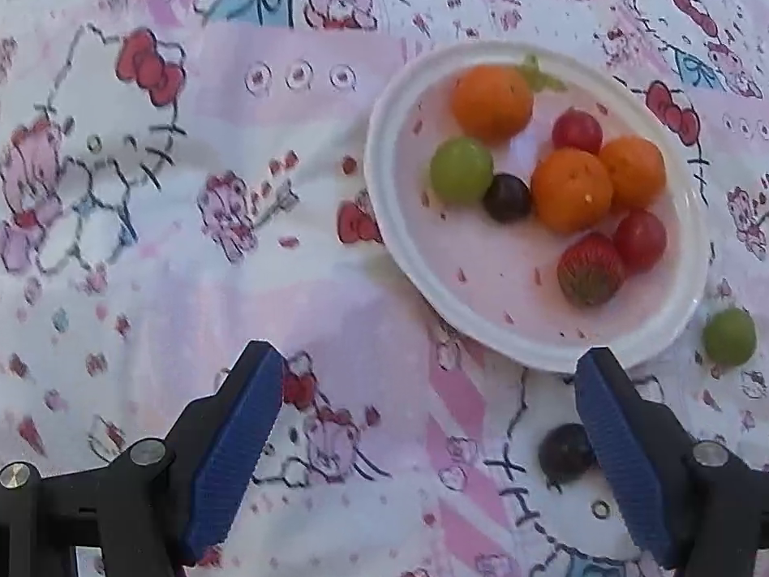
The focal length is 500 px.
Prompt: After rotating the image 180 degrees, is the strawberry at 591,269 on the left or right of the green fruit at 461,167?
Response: left

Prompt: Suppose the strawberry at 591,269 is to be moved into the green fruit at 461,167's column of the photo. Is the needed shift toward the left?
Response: yes

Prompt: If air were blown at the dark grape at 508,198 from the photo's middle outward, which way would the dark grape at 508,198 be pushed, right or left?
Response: right

